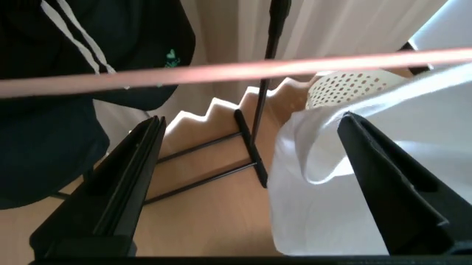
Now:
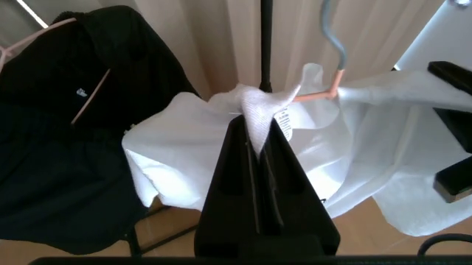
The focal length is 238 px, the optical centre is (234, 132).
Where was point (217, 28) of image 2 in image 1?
out of view
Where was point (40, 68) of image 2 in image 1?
out of view
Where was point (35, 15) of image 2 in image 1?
out of view
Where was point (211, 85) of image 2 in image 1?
[202, 16]
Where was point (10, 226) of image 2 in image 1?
out of view
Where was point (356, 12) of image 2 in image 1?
out of view
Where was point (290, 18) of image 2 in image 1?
out of view
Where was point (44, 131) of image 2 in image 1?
out of view
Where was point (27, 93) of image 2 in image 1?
out of view
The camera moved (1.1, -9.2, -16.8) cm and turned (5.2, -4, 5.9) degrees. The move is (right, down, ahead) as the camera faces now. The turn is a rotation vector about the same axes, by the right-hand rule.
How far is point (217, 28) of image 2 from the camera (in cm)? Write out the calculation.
Same point in image 1: out of view, so can't triangulate
Estimated depth ~ 68.4 cm
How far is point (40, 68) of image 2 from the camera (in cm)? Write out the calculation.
Same point in image 1: out of view, so can't triangulate
Estimated depth ~ 34.1 cm
